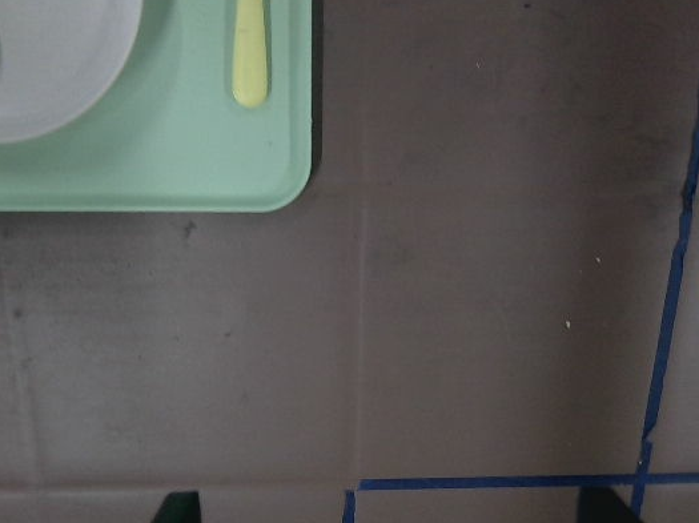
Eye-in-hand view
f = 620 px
The depth at point column 602, row 105 is 0.42 meters.
Along the camera's viewing axis, point column 337, row 455 is 0.48 meters out.
Going straight from point column 420, row 198 to point column 209, row 76 covers 0.16 meters.
Straight-line distance, point column 376, row 253 to point column 337, row 455: 0.16 meters.
The distance from the camera to point column 562, row 99 comes out to 0.42 meters.
Relative to the camera, point column 209, row 76 sits at a depth of 0.40 meters.
Point column 376, row 253 is at a depth of 0.44 meters.
Point column 232, row 40 is at a depth of 0.40 meters.
